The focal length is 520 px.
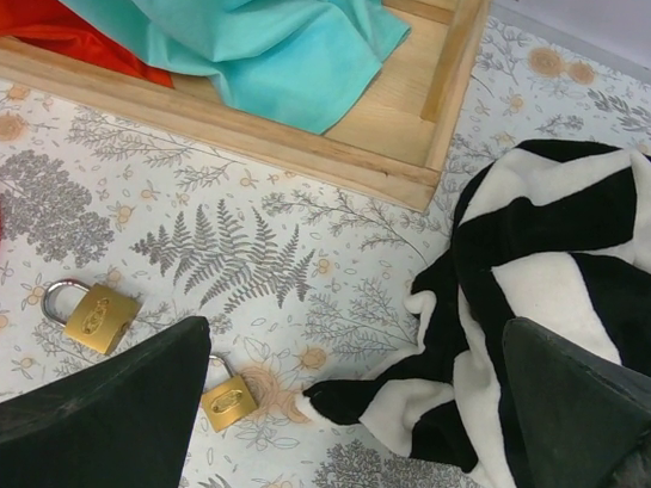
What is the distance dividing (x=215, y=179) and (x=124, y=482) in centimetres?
40.5

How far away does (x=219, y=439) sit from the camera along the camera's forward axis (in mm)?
404

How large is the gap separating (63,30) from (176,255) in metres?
0.23

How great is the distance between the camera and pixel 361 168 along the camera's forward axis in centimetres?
43.9

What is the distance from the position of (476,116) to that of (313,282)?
23.9 cm

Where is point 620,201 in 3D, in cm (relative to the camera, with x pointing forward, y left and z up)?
(39.8, -23.6, 3.5)

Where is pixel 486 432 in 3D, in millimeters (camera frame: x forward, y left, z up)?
(357, -116, -135)

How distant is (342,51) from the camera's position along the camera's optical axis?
0.51 meters

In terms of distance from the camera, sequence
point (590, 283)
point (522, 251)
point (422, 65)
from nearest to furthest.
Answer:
point (590, 283) < point (522, 251) < point (422, 65)

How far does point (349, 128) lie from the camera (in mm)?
500

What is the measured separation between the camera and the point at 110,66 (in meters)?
0.49

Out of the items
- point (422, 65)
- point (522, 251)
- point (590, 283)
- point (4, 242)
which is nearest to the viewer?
point (590, 283)

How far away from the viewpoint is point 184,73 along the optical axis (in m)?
0.49

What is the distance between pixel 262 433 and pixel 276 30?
1.179 feet

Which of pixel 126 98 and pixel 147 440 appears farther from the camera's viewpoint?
pixel 126 98

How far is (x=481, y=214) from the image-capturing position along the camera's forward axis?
416mm

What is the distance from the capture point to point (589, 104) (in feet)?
1.74

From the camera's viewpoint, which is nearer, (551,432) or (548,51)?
(551,432)

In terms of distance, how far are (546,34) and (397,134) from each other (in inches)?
8.80

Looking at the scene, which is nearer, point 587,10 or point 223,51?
point 223,51

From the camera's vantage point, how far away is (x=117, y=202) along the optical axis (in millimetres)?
473

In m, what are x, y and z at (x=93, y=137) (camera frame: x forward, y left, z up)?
(0.495, 0.213, 0.098)

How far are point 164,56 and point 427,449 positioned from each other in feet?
1.33
